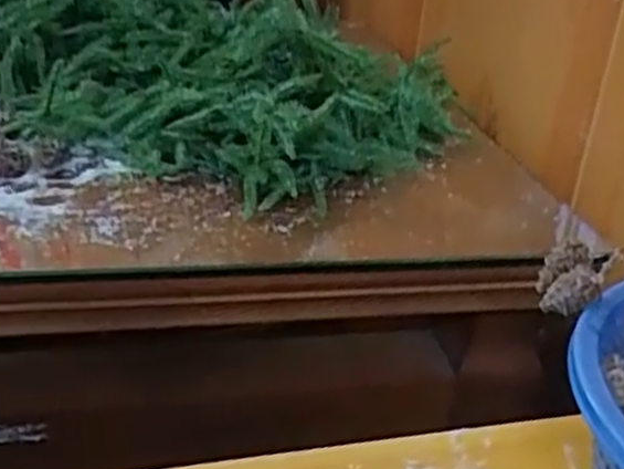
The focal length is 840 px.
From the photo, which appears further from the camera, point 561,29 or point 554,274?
point 561,29

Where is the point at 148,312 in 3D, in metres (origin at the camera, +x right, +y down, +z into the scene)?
(-0.123, 0.059, 0.640)

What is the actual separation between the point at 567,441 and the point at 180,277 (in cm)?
29.1

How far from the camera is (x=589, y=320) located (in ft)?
1.49

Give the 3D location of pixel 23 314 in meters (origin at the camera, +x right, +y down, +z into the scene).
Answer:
(-0.208, 0.058, 0.617)

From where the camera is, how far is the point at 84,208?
0.69 metres

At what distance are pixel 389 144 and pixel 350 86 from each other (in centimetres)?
8.2

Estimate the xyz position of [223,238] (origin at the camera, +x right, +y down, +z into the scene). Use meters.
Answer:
(-0.070, 0.003, 0.674)

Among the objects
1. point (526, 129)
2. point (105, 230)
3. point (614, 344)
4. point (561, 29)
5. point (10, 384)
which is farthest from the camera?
point (526, 129)

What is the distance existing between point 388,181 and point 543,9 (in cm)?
41.7

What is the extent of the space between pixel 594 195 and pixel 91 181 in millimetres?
490

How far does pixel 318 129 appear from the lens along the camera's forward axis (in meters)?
0.73

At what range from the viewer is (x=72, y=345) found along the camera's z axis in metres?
0.74

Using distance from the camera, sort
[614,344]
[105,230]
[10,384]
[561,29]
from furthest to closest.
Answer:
1. [561,29]
2. [10,384]
3. [105,230]
4. [614,344]

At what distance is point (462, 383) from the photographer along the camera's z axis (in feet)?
2.52

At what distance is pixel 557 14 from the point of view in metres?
1.06

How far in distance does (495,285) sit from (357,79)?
0.28 meters

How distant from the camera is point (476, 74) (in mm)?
1106

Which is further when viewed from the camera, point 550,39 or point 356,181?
point 550,39

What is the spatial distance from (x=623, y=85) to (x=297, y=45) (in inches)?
12.10

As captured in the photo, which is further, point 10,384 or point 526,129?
point 526,129

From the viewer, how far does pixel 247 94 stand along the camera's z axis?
70.8 centimetres

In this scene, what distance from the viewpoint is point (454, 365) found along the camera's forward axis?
2.519 feet
